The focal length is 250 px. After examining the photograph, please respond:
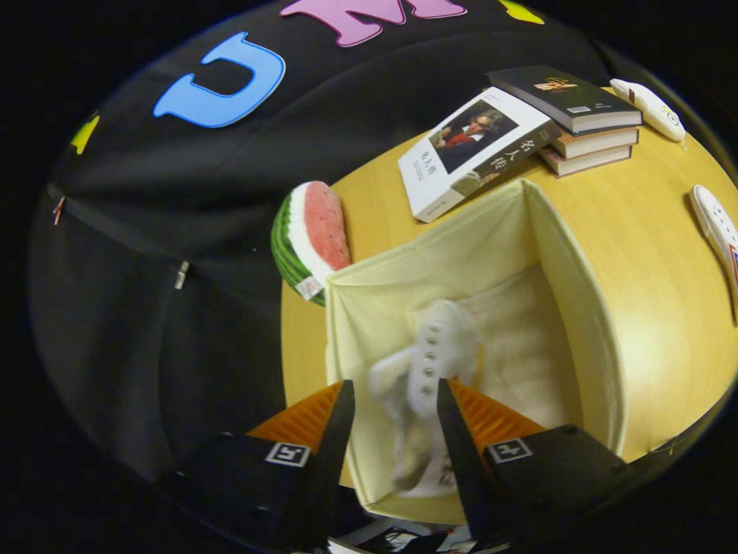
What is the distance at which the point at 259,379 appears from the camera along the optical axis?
2.400 feet

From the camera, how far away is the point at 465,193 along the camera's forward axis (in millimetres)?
328

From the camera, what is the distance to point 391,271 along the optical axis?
0.683 ft

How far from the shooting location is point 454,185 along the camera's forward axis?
31.5 centimetres

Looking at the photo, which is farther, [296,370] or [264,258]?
[264,258]

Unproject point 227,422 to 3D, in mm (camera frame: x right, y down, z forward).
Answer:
(-485, 532, 596)

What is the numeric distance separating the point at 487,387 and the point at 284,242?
39.8 centimetres

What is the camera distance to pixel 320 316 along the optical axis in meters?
0.486

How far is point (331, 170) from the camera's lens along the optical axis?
25.70 inches

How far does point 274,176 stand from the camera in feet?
2.081

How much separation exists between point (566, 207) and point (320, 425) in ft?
1.270

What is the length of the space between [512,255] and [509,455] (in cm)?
21.9

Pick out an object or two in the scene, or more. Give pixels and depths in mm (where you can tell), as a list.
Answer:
- tabletop [651,231]
- book [474,150]: 290 mm
- white shoe [432,346]
- open storage box [574,308]: 148 mm
- watermelon slice [313,235]: 407 mm
- white remote [647,108]

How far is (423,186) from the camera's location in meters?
0.370

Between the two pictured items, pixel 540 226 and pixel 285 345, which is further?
pixel 285 345

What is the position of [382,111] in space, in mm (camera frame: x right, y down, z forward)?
(18, -476, 504)

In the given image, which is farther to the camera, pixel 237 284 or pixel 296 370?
pixel 237 284

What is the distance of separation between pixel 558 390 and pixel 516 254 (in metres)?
0.185
